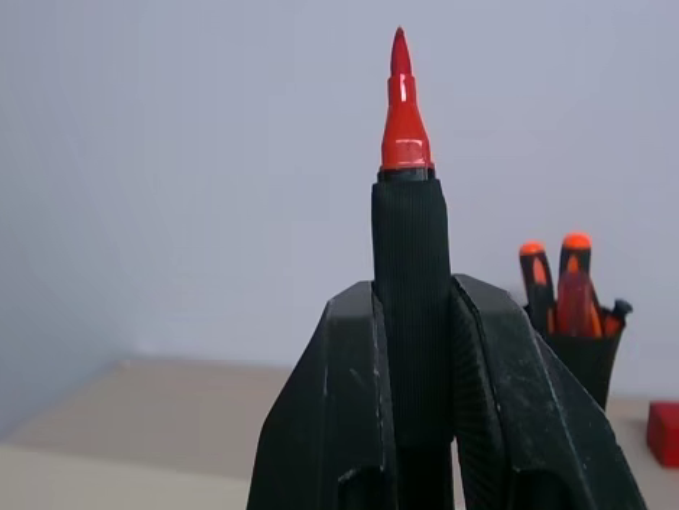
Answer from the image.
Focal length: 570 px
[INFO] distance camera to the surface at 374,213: 97 mm
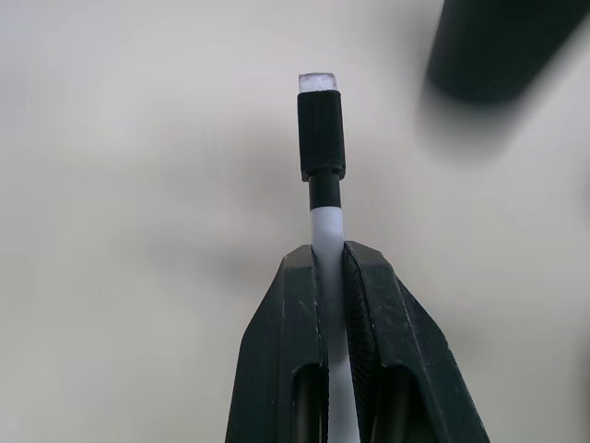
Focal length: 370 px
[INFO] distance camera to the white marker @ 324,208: 98 mm
